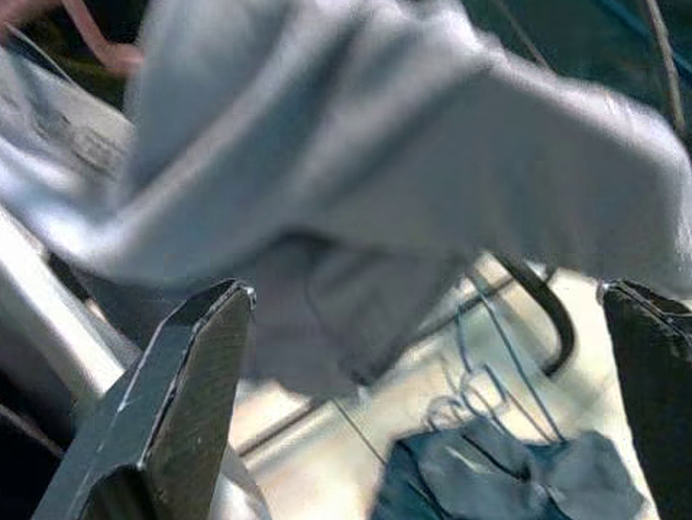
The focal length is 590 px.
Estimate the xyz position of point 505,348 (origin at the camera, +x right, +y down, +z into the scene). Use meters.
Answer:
(0.277, 0.154, 1.011)

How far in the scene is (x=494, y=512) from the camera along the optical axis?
83.2 centimetres

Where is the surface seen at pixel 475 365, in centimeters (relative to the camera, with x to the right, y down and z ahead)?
(21.9, 18.0, 99.1)

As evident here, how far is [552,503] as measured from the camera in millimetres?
851

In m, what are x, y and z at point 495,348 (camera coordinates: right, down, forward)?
(0.259, 0.154, 1.010)

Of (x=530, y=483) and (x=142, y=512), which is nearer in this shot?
(x=142, y=512)

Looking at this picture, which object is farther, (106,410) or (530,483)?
(530,483)

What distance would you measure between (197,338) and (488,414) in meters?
0.929

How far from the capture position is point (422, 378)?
3.182 ft

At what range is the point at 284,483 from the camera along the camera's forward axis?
2.885 feet

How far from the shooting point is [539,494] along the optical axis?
847mm

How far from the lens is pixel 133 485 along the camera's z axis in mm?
67

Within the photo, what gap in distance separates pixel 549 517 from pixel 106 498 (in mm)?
907

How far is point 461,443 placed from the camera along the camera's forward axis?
0.899m

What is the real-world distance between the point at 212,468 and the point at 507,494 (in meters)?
0.852

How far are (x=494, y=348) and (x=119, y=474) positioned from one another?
99.3 cm

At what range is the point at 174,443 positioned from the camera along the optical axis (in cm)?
7.4

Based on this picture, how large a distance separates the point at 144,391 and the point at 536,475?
35.50 inches

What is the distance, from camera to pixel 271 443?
900mm

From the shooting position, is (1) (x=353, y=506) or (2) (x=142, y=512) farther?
(1) (x=353, y=506)
